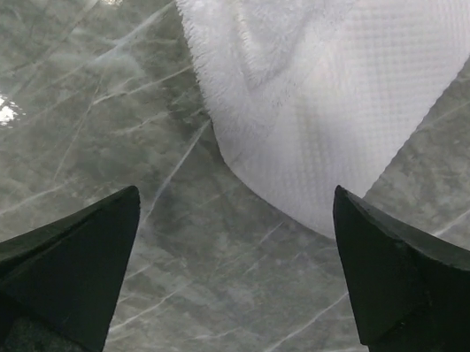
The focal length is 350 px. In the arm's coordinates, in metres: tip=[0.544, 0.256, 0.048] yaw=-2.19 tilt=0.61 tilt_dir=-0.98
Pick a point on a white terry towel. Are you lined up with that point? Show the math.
White terry towel: pixel (327, 45)
Where the gripper would land if lowered straight down: (223, 173)
Error right in the picture ≈ 0.048 m
Error up in the picture ≈ 0.061 m
Picture right, in the arm's axes = (cos(yaw), sin(yaw)) = (cos(-2.19), sin(-2.19)) = (-0.580, -0.814)
Picture up, in the arm's axes = (-sin(yaw), cos(yaw)) = (0.814, -0.580)
Move = error right * picture right + error up * picture up = 0.048 * (-0.580, -0.814) + 0.061 * (0.814, -0.580) = (0.022, -0.074) m
Target = tip + move = (0.544, 0.256) + (0.022, -0.074) = (0.566, 0.182) m
Distance to move = sqrt(0.022^2 + (-0.074)^2) = 0.077 m
Lined up (within 0.02 m)? 0.077 >= 0.02, so no
